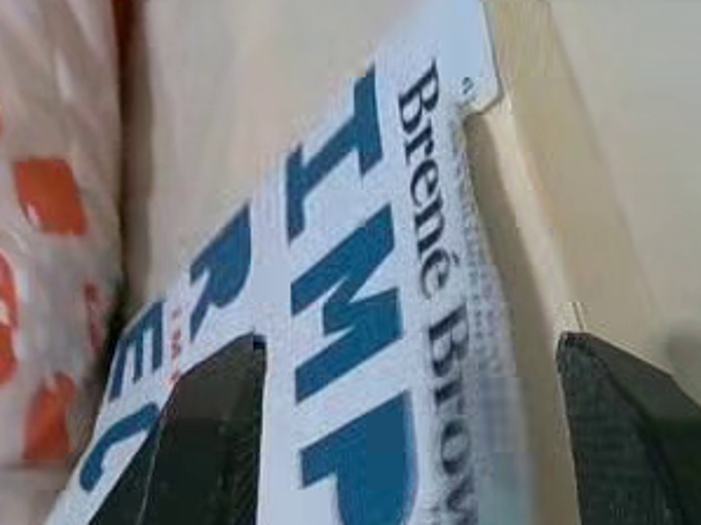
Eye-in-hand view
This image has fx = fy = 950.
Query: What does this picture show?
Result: A white book cover with large blue letters and a name in dark print lies at an angle between two dark gripper fingers, beside shiny plastic with orange-red patches.
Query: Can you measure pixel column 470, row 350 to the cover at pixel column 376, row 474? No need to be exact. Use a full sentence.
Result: distance from pixel column 470, row 350 to the cover at pixel column 376, row 474 is roughly 3 centimeters
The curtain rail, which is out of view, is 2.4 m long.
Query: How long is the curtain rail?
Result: 2.4 m
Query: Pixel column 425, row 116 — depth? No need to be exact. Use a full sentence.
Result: In this image, the depth of pixel column 425, row 116 is roughly 16 centimeters.
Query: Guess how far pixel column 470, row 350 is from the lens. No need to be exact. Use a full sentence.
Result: The distance between the lens and pixel column 470, row 350 is 13 centimeters.
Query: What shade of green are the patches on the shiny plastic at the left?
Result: They're orange-red, not green.
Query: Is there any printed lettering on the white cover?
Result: Yes, there is.
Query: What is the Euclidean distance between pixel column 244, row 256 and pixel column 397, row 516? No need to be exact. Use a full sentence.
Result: Going straight from pixel column 244, row 256 to pixel column 397, row 516 covers 9 centimeters.
